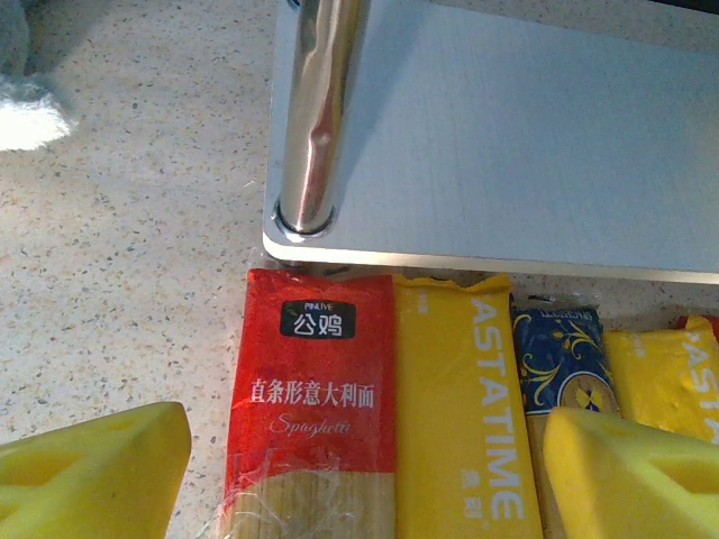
**Question:** A shout from the camera bounces off each object. Which of the red pack at (312, 399) or the shiny metal leg at (330, 28) sends its echo back slower?
(A) the shiny metal leg
(B) the red pack
**Answer:** B

**Question:** To tow the yellow pack at (465, 480) over to the red pack at (312, 399), which way should the robot drag it, left or right?
(A) left
(B) right
**Answer:** A

**Question:** To reach the yellow pack at (465, 480) starting at the red pack at (312, 399), which would be the wrong way to move in the image, left or right?
(A) right
(B) left
**Answer:** B

